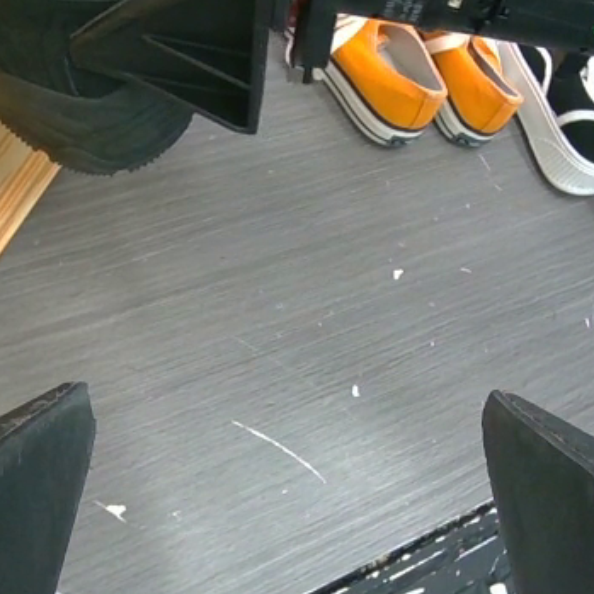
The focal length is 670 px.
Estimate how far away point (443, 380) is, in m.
0.527
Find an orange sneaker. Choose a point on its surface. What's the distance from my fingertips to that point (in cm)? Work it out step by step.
Where the fingertips would meet: at (286, 398), depth: about 14.9 cm
Orange sneaker: at (382, 74), depth: about 52.9 cm
Ahead = object depth - fingertip depth = 52.9 - 14.9 = 38.0 cm
Right of the fingertips: about 7.0 cm
Down from the fingertips: about -21.4 cm
Distance = sqrt(ahead^2 + right^2 + down^2) = sqrt(38.0^2 + 7.0^2 + (-21.4)^2) = 44.2 cm
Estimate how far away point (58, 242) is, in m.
0.468
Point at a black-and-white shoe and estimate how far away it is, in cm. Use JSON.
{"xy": [586, 140], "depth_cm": 58.4}
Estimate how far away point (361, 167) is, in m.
0.564
